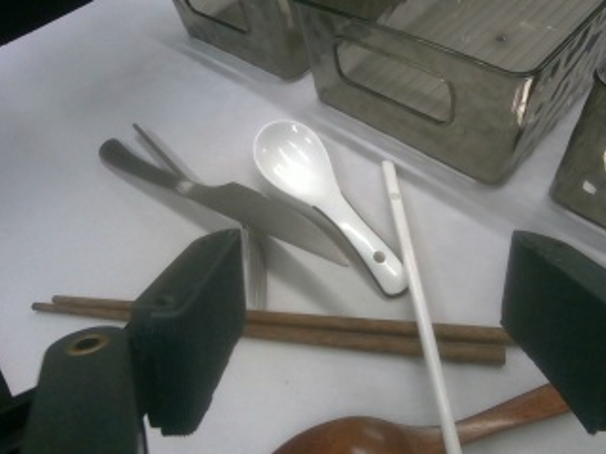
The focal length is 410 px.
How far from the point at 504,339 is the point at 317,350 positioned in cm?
8.6

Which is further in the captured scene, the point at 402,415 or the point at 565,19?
the point at 565,19

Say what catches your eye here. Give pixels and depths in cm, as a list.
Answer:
- white ceramic spoon (315, 186): 24.2 cm
- brown wooden spoon (381, 436): 15.6 cm
- metal knife (220, 199): 23.5 cm

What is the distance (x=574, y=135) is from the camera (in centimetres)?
17.9

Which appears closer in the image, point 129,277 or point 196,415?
point 196,415

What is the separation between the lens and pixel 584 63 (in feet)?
0.69

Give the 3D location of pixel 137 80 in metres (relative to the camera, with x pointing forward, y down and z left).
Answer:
(0.369, -0.128, 0.143)

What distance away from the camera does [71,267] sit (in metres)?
0.26

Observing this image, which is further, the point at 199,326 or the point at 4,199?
the point at 4,199

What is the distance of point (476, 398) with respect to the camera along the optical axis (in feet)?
0.56

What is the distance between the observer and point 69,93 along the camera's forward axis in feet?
1.24

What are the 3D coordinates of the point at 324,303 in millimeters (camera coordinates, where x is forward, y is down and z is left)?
(211, 39, -12)

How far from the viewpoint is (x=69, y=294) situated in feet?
0.82

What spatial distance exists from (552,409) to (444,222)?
0.10m

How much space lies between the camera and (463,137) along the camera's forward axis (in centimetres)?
21.6

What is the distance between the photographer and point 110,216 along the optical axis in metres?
0.28

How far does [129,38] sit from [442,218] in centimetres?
36.0

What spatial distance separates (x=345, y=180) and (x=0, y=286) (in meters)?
0.22
